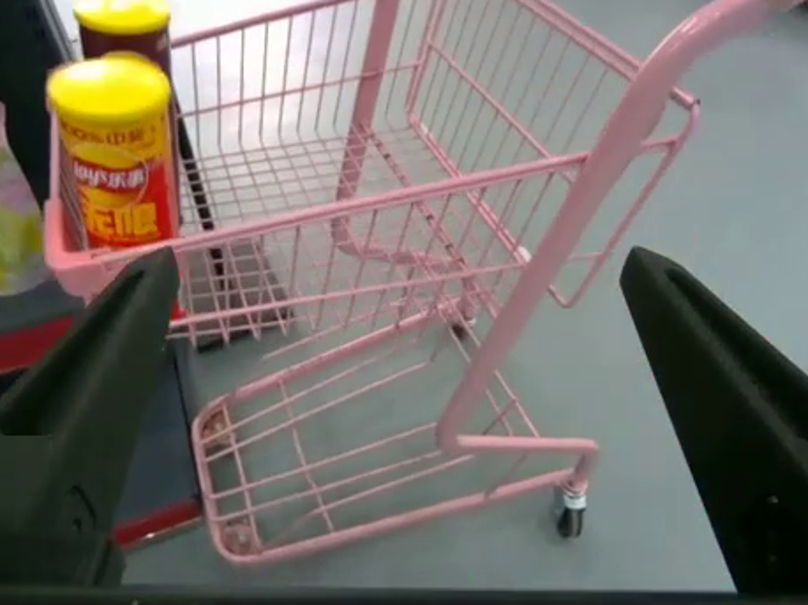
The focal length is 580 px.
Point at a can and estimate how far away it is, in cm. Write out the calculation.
Pixel: (110, 90)
Endpoints: (72, 163), (169, 138)
Size in the image = sqrt((169 - 72)**2 + (163 - 138)**2) = 100 px
Physical size ~ 6.0 cm
Distance from the camera = focal length * physical size / size in the image = 580 * 6.0 / 100 = 34.8 cm
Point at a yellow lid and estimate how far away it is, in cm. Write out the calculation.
Pixel: (113, 13)
Endpoints: (74, 13), (170, 13)
Size in the image = 170 - 74 = 96 px
Physical size ~ 6.6 cm
Distance from the camera = focal length * physical size / size in the image = 580 * 6.6 / 96 = 39.9 cm
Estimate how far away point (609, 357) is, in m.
1.190
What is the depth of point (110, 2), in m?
0.424
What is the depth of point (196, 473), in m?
0.919
